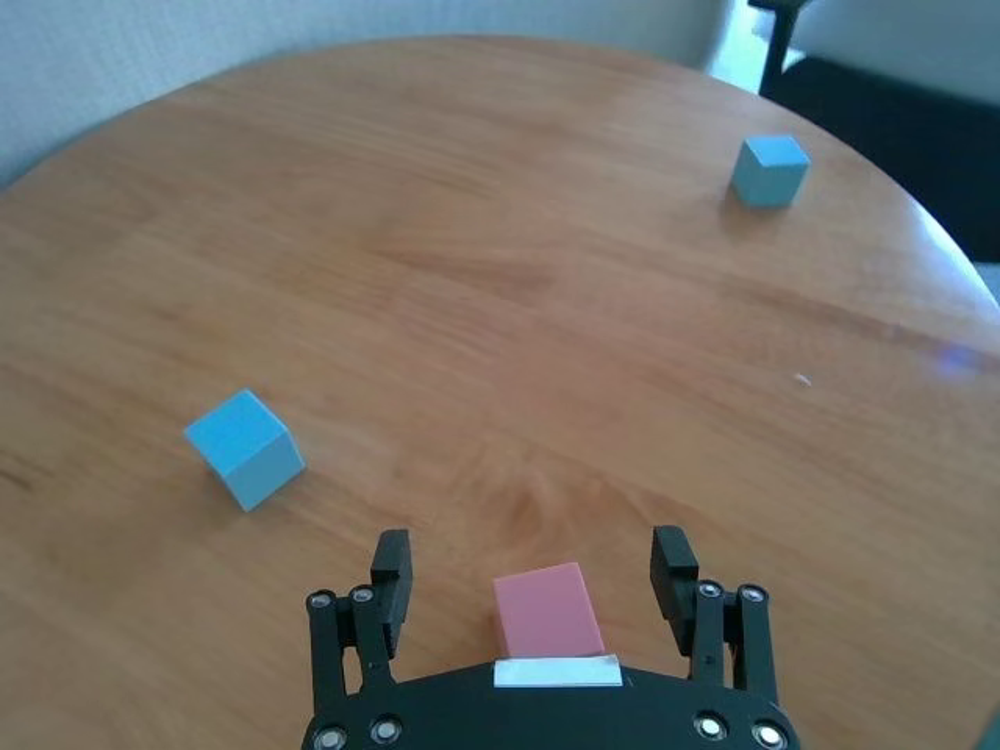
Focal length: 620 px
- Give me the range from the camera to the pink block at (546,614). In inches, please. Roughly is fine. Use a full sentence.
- Looking through the camera, the pink block at (546,614) is about 8 inches away.
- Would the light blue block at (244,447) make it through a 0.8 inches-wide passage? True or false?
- False.
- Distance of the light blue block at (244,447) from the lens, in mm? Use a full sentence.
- In this image, the depth of the light blue block at (244,447) is roughly 237 millimetres.
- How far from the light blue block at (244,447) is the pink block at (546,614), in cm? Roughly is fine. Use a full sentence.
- A string stretched from the pink block at (546,614) to the light blue block at (244,447) would measure 13 centimetres.
